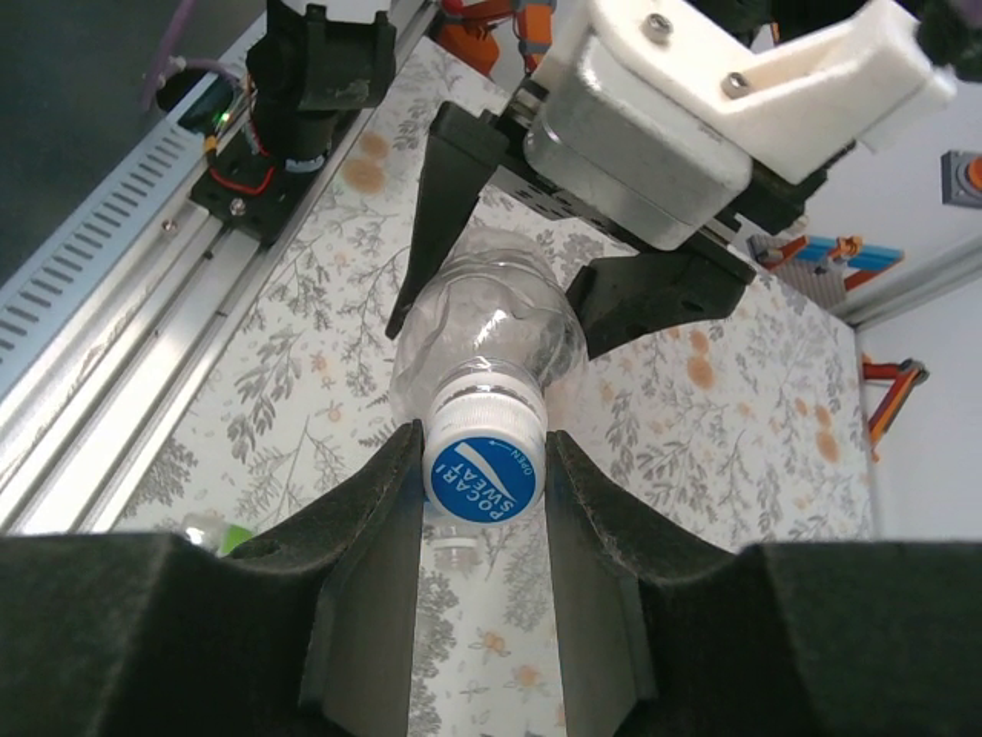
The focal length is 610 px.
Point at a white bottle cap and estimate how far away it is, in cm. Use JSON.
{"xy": [485, 423], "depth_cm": 13.6}
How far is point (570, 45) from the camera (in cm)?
13.2
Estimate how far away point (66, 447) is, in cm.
35.7
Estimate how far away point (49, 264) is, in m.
0.393
